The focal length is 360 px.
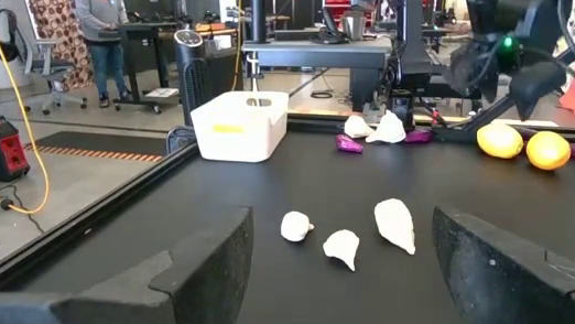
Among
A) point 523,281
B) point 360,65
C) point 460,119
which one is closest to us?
point 523,281

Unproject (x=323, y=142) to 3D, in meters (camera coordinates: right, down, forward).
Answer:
(0.072, -0.038, 0.705)

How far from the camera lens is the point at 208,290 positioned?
0.242 feet

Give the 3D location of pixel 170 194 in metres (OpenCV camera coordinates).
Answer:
(-0.169, 0.047, 0.531)

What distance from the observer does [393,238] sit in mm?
392

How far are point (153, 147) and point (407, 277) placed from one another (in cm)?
298.3

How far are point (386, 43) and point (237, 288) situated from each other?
107.2 centimetres

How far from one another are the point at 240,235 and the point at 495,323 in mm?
62

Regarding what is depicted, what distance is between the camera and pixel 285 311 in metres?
0.31

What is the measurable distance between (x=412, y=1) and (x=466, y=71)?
22.3 centimetres

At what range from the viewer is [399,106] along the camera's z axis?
0.71 metres

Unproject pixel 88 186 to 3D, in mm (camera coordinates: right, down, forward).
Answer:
(-1294, 161, 2417)

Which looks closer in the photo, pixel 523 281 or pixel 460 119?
pixel 523 281

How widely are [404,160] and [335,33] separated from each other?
597 millimetres

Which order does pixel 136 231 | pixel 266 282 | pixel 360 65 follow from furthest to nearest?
pixel 360 65 > pixel 136 231 > pixel 266 282

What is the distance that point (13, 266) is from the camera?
0.38 m

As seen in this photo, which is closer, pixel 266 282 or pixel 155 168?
pixel 266 282

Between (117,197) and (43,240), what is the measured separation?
0.341ft

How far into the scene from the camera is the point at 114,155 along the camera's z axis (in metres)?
2.90

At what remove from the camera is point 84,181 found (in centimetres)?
249.1

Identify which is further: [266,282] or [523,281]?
[266,282]

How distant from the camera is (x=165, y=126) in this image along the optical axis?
355.1cm

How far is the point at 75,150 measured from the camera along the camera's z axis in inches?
119.31
